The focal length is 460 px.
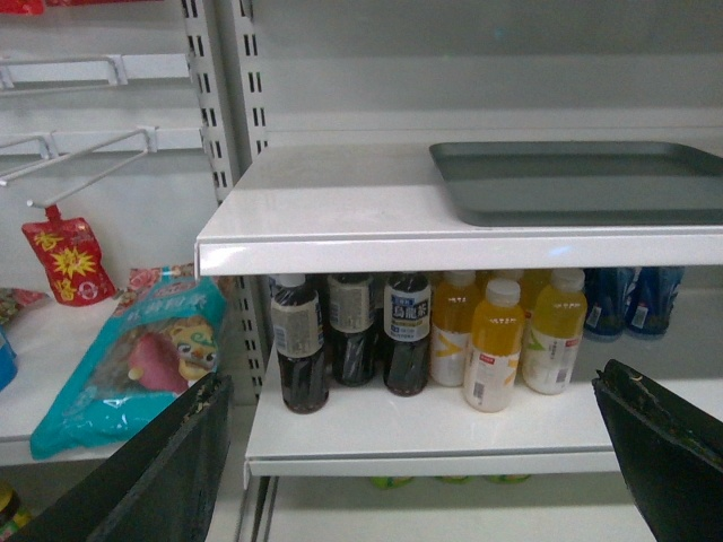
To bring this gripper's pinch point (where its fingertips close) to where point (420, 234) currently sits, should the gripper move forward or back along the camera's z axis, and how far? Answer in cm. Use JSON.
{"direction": "forward", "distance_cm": 31.9}

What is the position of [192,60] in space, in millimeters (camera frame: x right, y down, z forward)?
(-249, -312, 651)

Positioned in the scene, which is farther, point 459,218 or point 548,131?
point 548,131

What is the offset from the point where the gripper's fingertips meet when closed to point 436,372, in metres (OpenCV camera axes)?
(0.092, 0.114, 0.557)

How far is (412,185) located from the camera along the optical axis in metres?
0.537

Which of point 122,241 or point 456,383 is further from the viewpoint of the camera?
point 122,241

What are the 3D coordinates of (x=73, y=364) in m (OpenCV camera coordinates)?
(-0.416, 0.124, 0.646)

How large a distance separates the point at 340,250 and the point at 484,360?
0.270 m

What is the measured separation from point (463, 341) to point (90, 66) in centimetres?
63.3

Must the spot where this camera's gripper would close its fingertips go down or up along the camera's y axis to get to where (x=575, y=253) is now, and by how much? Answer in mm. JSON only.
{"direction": "up", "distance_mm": 45}

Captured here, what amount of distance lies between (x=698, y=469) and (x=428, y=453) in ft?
1.750

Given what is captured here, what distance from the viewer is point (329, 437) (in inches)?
23.35

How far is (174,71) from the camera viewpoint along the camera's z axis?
0.640 meters

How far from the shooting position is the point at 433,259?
1.359 ft

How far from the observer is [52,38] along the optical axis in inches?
24.10

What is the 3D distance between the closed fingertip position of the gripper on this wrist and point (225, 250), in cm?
34.8

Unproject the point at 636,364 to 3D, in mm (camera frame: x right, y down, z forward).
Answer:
(420, 135, 700)

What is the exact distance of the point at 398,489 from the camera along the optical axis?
807 millimetres

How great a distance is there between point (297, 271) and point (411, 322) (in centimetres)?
21.6

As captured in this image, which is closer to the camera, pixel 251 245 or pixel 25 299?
pixel 251 245

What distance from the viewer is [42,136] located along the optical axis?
2.198 ft

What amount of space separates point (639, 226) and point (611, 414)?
1.283 feet

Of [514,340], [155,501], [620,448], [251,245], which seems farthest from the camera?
[514,340]

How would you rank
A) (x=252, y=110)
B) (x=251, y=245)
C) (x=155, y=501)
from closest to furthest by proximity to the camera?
(x=155, y=501)
(x=251, y=245)
(x=252, y=110)

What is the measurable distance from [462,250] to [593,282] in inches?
16.76

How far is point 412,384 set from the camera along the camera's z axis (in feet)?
2.104

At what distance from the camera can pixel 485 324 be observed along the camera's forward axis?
1.843ft
